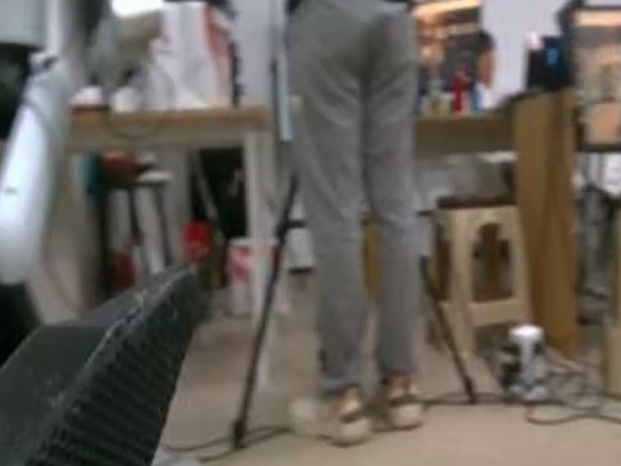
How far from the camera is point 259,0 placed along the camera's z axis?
4.15 meters

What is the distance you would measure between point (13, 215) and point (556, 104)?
156.5 centimetres

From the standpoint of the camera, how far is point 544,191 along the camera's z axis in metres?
1.99

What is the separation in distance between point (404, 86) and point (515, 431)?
68.7 cm

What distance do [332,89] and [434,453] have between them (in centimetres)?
67.2

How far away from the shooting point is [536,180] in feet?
6.67

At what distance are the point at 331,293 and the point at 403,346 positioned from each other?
0.720ft

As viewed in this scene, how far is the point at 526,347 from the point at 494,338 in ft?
1.49

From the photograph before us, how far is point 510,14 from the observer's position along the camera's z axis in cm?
418.5

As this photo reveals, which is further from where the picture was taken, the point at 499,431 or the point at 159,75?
the point at 159,75

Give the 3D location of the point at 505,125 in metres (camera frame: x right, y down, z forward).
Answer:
(0.786, -0.327, 2.427)

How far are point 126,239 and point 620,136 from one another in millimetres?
1980

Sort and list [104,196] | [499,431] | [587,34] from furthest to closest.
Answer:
[104,196] > [587,34] > [499,431]

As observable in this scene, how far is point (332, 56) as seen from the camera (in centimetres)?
146.9

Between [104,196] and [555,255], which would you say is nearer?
[555,255]

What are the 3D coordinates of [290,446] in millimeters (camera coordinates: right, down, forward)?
(-42, 384, 1505)

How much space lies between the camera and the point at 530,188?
2065 mm

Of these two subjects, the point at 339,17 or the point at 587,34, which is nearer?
the point at 339,17

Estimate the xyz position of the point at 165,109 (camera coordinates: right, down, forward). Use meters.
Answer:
(-0.398, -0.260, 1.855)

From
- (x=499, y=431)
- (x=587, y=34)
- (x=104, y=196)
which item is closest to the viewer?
(x=499, y=431)

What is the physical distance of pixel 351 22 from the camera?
4.806 ft

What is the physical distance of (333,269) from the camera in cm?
145.8

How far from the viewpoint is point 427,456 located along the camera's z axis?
136.6cm
